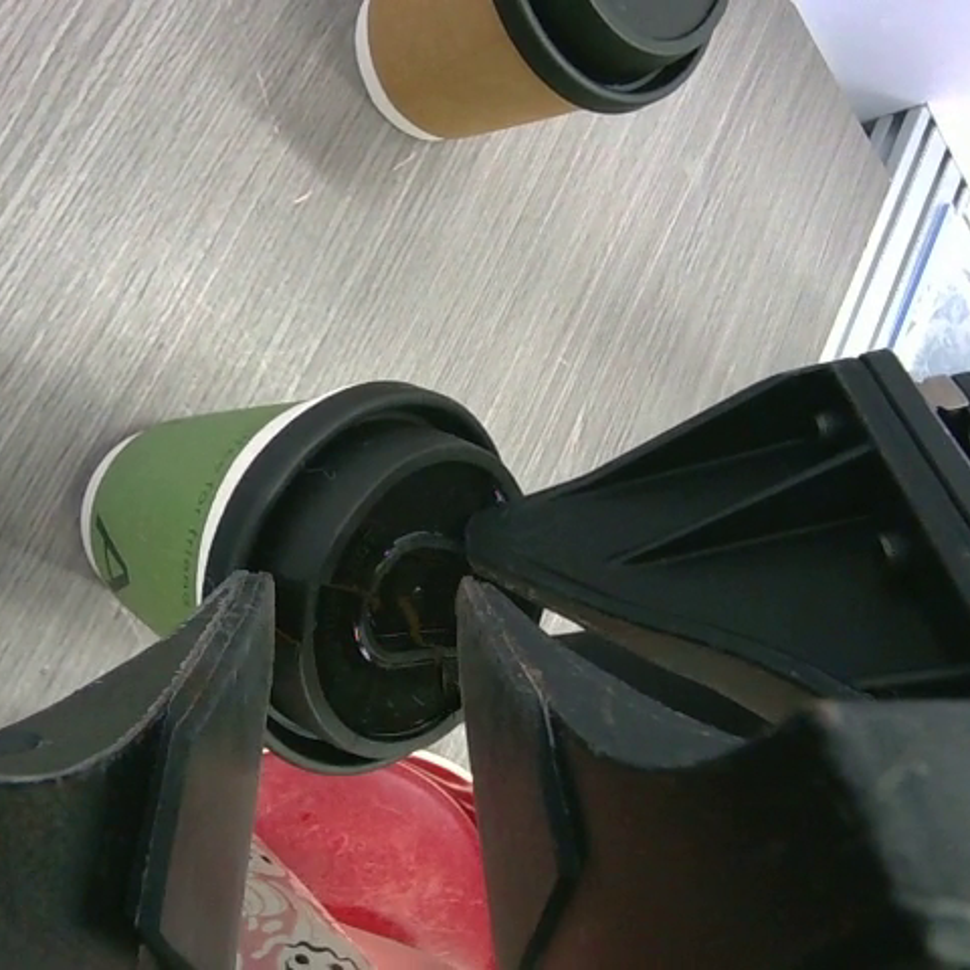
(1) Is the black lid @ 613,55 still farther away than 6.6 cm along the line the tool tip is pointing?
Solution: yes
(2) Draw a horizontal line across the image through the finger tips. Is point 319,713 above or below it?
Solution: below
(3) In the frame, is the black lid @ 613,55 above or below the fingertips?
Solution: above
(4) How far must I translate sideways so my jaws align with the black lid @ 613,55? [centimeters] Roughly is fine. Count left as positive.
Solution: -7
